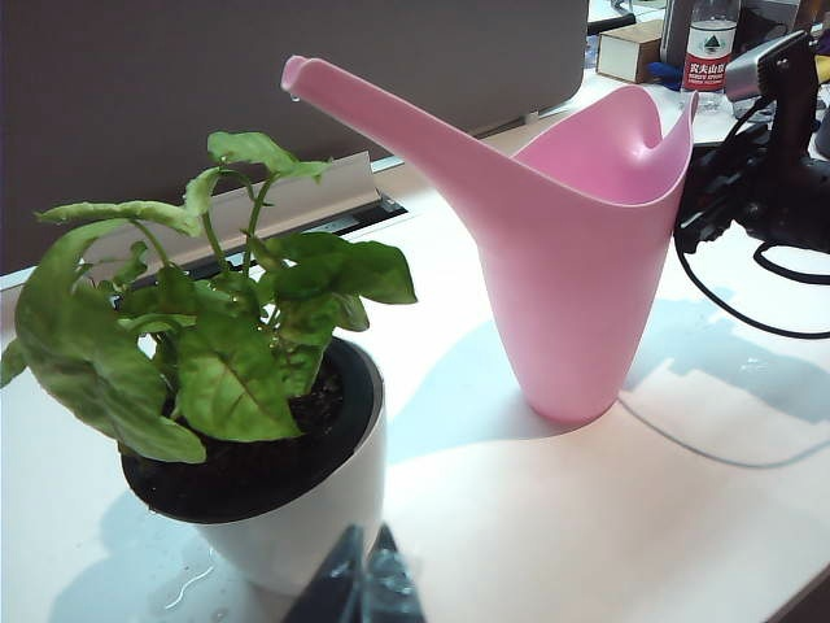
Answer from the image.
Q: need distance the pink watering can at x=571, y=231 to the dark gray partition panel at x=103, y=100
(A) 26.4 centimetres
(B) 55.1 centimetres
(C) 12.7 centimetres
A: B
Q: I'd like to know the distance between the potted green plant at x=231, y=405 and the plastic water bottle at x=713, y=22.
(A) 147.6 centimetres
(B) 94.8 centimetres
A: B
